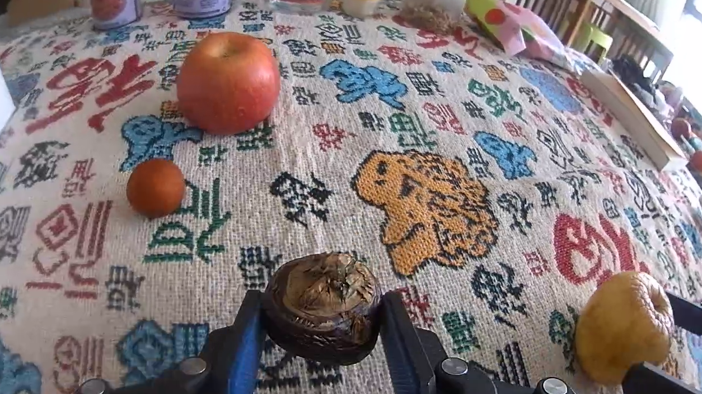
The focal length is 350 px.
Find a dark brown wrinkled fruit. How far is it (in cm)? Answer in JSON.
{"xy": [320, 318], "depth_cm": 10.5}
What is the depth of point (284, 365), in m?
0.137
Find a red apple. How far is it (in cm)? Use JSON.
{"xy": [229, 83], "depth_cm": 18.3}
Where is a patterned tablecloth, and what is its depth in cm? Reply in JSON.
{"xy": [438, 122], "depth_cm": 25.7}
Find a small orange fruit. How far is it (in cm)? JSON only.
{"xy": [156, 188], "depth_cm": 15.8}
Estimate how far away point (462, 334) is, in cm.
15.3
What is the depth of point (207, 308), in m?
0.147
